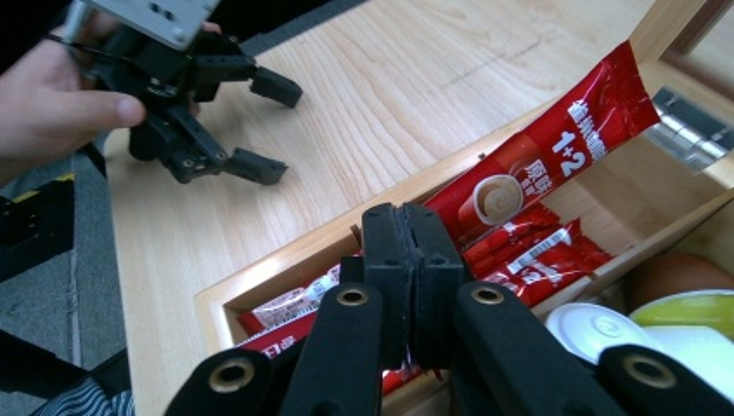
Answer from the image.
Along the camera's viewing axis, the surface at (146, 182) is 12.5 inches out.
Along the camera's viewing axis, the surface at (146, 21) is 8.1 inches out.
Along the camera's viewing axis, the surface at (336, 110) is 12.5 inches out.
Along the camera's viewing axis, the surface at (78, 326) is 41.5 inches out.
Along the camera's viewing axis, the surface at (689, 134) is 6.4 inches out.
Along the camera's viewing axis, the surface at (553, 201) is 9.1 inches out.
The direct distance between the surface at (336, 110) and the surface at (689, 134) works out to 9.2 inches.
